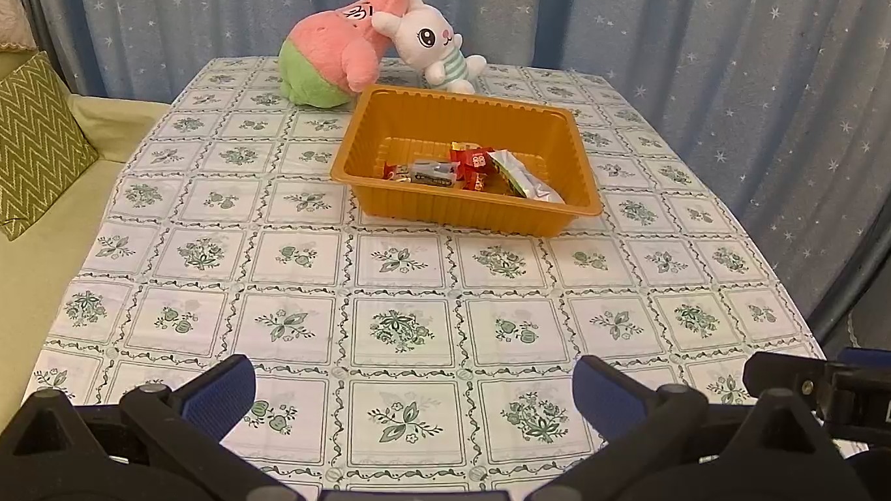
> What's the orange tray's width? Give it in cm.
27.0 cm
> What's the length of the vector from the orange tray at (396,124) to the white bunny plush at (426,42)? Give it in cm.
14.7 cm
